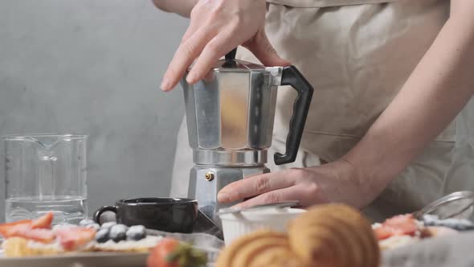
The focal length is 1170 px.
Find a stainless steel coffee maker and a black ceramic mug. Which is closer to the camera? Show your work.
Stainless steel coffee maker: at (238, 125), depth ≈ 133.2 cm
Black ceramic mug: at (154, 213), depth ≈ 120.9 cm
Depths: 120.9 < 133.2
Closer: black ceramic mug
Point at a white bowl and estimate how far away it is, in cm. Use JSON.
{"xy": [256, 221], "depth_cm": 111.8}
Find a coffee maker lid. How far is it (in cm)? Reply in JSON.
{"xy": [236, 64], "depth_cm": 133.2}
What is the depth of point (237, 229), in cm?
112.5
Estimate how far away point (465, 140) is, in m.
1.65
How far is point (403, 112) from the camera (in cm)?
144.4
